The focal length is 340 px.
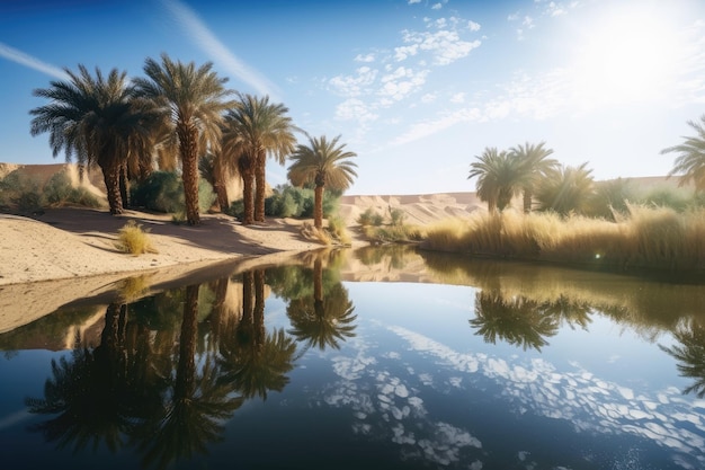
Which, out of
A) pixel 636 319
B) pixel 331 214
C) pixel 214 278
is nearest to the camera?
pixel 636 319

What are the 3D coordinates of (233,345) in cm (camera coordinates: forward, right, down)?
(323, -113, 105)

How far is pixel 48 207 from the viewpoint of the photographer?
17.2 metres

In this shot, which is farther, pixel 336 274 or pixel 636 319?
pixel 336 274

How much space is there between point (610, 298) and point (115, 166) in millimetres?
19958

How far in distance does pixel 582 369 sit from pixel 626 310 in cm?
253

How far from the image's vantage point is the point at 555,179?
77.9 feet

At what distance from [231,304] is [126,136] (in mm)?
15782

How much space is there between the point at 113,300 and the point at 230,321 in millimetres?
2516

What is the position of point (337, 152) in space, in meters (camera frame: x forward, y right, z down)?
(25.33, -1.14, -6.15)

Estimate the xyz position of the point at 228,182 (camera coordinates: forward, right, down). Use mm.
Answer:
(28625, -10521, -4475)

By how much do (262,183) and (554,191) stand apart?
19924 mm

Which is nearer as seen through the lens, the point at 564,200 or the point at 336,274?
the point at 336,274

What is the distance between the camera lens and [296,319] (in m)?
4.31

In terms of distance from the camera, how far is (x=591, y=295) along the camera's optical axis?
217 inches

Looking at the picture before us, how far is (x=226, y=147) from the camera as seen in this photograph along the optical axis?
67.9 ft

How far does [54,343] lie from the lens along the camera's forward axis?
336cm

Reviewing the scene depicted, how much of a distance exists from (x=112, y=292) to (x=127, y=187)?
17972 mm

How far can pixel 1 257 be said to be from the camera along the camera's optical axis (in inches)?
293

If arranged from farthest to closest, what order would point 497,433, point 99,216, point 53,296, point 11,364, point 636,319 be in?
point 99,216 > point 53,296 > point 636,319 > point 11,364 > point 497,433

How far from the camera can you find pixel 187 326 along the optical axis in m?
3.85

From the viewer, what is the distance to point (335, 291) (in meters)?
6.45

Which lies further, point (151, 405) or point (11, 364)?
point (11, 364)
